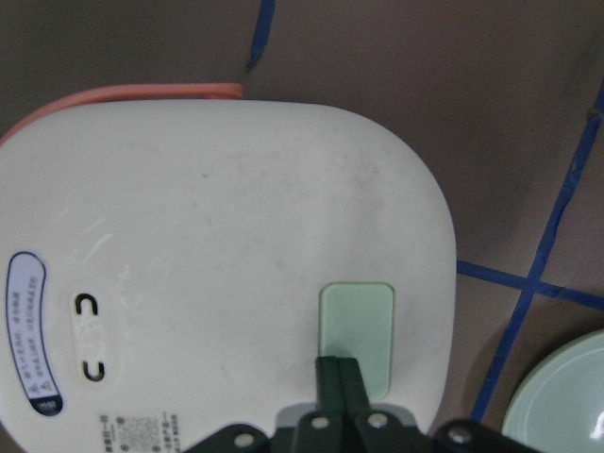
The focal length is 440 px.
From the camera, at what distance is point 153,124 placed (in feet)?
0.509

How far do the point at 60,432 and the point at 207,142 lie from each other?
12.4cm

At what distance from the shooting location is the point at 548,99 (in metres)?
0.306

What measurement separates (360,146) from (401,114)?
17.1 centimetres

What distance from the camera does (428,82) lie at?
30.7 cm

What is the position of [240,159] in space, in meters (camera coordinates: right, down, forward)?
(-0.024, -0.022, 0.153)

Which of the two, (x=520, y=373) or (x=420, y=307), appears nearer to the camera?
(x=420, y=307)

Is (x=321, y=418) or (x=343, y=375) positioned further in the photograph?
(x=343, y=375)

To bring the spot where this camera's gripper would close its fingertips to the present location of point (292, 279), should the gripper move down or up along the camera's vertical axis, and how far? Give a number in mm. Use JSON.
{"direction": "up", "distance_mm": 40}

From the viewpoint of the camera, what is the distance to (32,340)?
16.0 centimetres

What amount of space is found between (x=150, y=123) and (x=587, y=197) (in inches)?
12.22

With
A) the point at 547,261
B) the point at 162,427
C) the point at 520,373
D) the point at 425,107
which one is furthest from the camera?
the point at 520,373

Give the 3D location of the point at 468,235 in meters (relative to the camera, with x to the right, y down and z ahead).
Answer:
(0.122, 0.009, 0.331)

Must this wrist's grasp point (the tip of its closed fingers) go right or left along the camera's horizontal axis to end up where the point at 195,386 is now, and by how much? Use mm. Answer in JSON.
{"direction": "left", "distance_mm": 52}

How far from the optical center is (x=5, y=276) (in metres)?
0.156

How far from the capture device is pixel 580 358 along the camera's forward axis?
0.329 meters

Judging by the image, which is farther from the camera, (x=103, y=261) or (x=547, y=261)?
(x=547, y=261)

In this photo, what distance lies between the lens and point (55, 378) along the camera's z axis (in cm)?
16.2

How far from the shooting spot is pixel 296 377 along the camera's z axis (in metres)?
0.162

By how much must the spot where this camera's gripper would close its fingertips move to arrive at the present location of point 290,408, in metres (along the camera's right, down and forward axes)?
(-0.017, 0.009, 0.003)

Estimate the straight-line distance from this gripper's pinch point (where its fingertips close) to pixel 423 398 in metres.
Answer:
0.035

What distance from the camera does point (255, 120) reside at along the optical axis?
158 millimetres

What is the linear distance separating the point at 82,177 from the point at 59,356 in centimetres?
6.7

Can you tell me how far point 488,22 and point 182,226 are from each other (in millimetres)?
260

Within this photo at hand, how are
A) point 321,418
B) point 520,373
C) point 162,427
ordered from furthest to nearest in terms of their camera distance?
point 520,373 > point 162,427 > point 321,418

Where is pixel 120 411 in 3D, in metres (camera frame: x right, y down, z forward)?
(-0.070, 0.071, 0.163)

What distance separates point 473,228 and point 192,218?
0.793 feet
